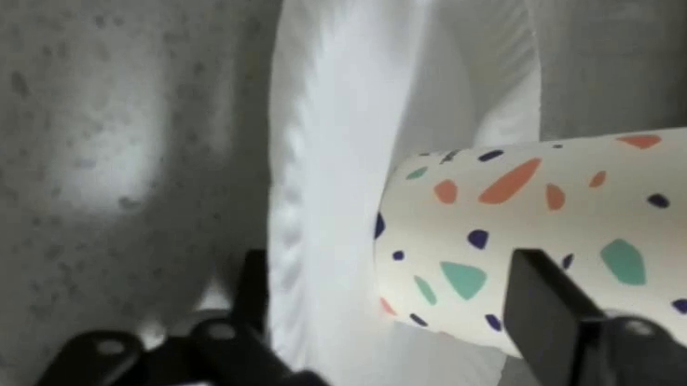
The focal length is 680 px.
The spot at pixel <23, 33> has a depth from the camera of 4.2 inches.
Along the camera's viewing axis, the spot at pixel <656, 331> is 5.1 inches out.
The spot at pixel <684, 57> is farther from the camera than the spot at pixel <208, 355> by 39.1 inches.
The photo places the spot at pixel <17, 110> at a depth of 4.2 inches.
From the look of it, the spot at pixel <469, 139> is 11.4 inches from the camera.
